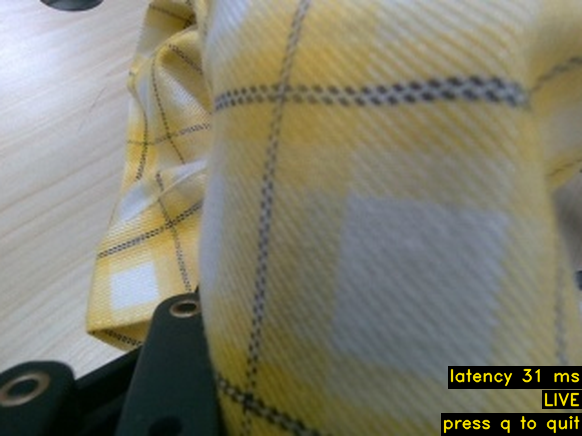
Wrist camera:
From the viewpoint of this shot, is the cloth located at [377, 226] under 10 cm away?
Yep
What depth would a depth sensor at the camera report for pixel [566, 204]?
Pixel [566, 204] lies at roughly 31.8 cm from the camera.
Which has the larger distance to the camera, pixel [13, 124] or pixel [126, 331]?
Comparing pixel [126, 331] and pixel [13, 124], the more distant object is pixel [13, 124].
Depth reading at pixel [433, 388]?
The distance from the camera to pixel [433, 388] is 5.4 cm.
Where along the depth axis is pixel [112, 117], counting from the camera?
From the lens, pixel [112, 117] is about 26.2 cm away.
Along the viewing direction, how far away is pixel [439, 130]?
Looking through the camera, pixel [439, 130] is about 5.2 cm away.
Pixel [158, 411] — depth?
Measured from the camera, pixel [158, 411] is 5.9 cm away.
